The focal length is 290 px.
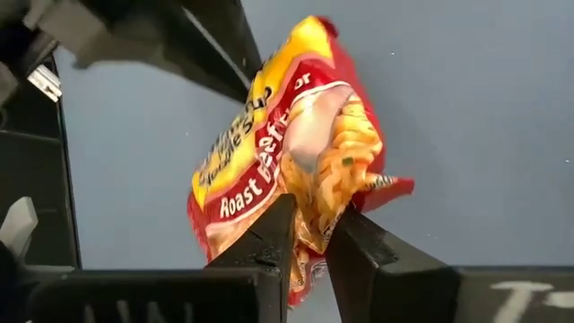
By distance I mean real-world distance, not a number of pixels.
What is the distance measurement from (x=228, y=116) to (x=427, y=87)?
129 mm

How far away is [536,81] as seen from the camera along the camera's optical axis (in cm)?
11.8

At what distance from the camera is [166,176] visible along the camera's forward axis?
24.1 centimetres

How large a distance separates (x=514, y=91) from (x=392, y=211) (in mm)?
72

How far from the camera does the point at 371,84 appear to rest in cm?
15.5

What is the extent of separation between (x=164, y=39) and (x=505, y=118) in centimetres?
14.7

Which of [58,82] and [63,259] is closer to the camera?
[63,259]

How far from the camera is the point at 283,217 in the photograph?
0.084 m

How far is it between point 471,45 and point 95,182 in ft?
1.092

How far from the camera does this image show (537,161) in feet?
0.377

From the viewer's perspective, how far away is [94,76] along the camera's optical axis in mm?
331

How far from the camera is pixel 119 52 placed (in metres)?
0.120

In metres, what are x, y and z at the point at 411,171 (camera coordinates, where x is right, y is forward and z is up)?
(0.060, 0.140, -0.005)

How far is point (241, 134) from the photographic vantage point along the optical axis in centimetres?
12.7

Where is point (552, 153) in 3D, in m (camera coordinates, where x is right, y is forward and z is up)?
(0.103, 0.113, 0.003)

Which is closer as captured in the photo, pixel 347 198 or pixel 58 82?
pixel 347 198

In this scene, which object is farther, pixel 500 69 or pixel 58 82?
pixel 58 82

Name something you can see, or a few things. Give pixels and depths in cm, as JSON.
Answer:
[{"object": "noodle packet", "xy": [291, 152], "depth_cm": 10.0}]
